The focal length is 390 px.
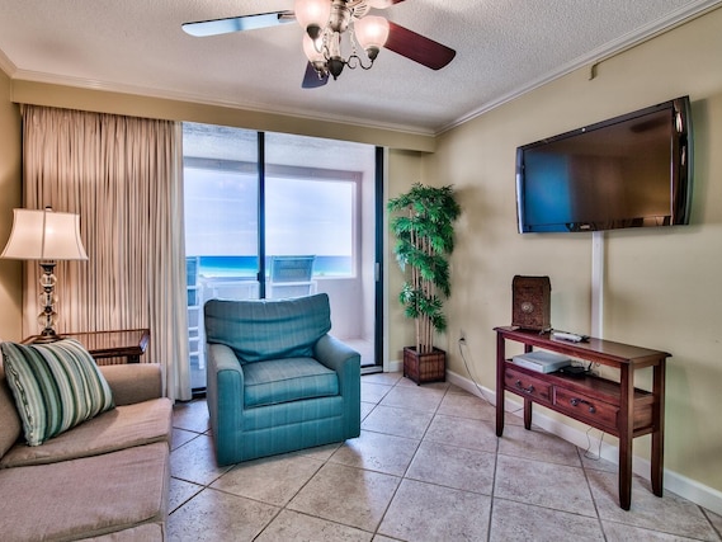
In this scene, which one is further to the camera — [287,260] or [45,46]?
[287,260]

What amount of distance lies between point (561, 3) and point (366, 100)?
159 centimetres

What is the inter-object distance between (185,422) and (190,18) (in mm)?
2614

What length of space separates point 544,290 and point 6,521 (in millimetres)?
2675

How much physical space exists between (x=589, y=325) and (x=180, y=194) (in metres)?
3.18

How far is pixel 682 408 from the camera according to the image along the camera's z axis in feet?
6.67

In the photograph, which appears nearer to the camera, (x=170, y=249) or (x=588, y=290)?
(x=588, y=290)

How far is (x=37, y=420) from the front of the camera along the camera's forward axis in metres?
1.60

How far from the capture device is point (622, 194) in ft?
7.20

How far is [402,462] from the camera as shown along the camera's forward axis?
232 cm

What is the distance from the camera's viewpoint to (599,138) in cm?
230

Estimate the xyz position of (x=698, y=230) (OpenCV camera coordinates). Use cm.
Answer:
(168, -20, 195)

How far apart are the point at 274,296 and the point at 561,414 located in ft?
8.82

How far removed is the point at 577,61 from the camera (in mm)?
2492

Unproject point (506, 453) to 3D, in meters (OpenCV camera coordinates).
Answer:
(0.91, 1.14, 2.44)

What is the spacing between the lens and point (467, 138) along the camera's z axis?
11.7ft

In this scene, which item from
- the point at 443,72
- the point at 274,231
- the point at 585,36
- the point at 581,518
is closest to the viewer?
the point at 581,518

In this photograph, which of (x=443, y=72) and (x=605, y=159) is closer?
(x=605, y=159)

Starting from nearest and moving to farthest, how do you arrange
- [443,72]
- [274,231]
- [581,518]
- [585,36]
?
[581,518] < [585,36] < [443,72] < [274,231]

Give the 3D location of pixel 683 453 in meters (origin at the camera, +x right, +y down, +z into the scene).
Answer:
(1.67, 0.95, 2.03)

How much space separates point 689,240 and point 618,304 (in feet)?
1.68

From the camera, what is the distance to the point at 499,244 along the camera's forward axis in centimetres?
323

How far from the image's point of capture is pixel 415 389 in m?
3.62
